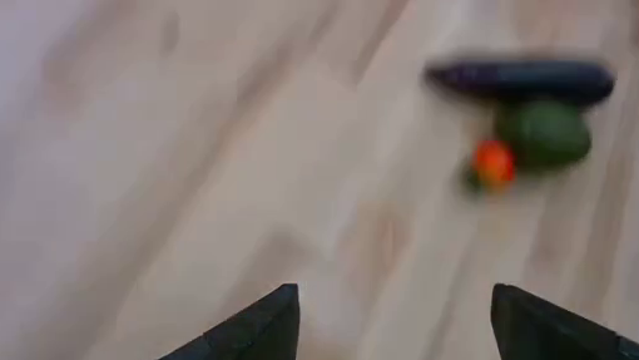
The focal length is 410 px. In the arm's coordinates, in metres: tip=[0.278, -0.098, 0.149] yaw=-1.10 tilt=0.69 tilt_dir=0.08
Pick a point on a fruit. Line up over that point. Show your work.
Fruit: at (541, 127)
Going straight down, the gripper lands at: (302, 326)
Gap right in the picture: about 0.159 m
Gap up in the picture: about 0.138 m
Picture right, in the arm's axes = (cos(yaw), sin(yaw)) = (cos(-1.10), sin(-1.10)) = (0.454, -0.891)
Picture up, in the arm's axes = (-sin(yaw), cos(yaw)) = (0.891, 0.454)
Move = gap right * picture right + gap up * picture up = 0.159 * (0.454, -0.891) + 0.138 * (0.891, 0.454) = (0.195, -0.079) m
New position = tip + move = (0.278, -0.098) + (0.195, -0.079) = (0.473, -0.177) m
Distance to move = sqrt(0.195^2 + (-0.079)^2) = 0.210 m
Lined up before the move (within 0.02 m)? 0.210 >= 0.02, so no
